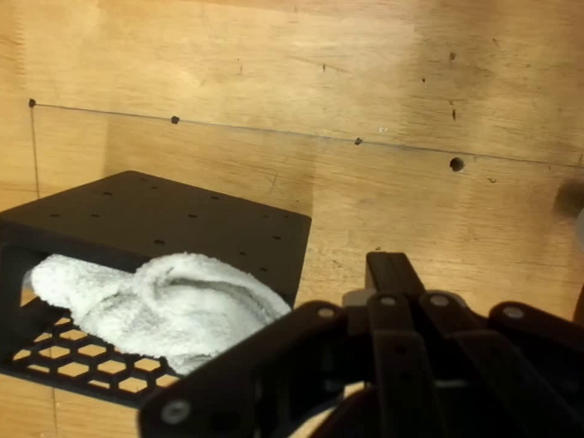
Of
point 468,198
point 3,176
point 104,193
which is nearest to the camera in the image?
point 104,193

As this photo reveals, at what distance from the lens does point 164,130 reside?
315 mm

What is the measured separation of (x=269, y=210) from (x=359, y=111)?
0.091m

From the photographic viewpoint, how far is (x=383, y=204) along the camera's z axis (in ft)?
1.028

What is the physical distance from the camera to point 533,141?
0.961ft

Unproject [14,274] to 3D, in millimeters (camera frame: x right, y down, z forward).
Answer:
(-129, 26, 213)

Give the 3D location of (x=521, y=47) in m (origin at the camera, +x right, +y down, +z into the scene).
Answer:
(0.146, -0.109, 0.280)

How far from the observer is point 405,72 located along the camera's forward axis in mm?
290

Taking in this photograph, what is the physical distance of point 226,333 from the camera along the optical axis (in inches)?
7.42

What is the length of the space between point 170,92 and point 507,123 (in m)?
0.228

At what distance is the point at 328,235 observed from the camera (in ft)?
1.058

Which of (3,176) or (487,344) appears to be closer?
(487,344)

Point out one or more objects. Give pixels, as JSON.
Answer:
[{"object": "white towel", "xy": [159, 303]}]

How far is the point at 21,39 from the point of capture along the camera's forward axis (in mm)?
309

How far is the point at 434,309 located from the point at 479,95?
0.704ft

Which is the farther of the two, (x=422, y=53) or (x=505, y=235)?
(x=505, y=235)

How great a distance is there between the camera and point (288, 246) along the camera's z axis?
0.248 m

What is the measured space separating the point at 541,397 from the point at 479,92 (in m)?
0.251
